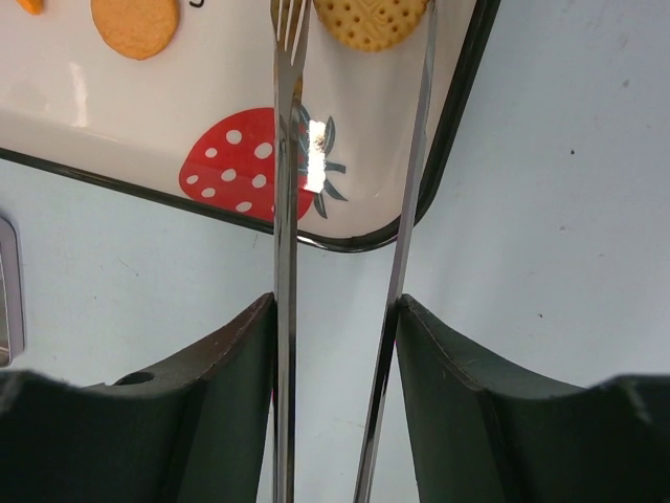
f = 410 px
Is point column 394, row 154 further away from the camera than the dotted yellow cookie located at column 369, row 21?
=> yep
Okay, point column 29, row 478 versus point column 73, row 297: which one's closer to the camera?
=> point column 29, row 478
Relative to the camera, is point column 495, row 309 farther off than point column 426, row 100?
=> yep
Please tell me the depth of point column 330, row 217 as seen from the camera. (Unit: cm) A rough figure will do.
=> approx. 21 cm
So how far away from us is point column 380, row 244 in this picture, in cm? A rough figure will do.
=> approx. 20 cm
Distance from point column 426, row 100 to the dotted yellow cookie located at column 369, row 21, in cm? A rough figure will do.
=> approx. 4 cm
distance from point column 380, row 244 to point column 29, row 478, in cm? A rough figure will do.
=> approx. 17 cm
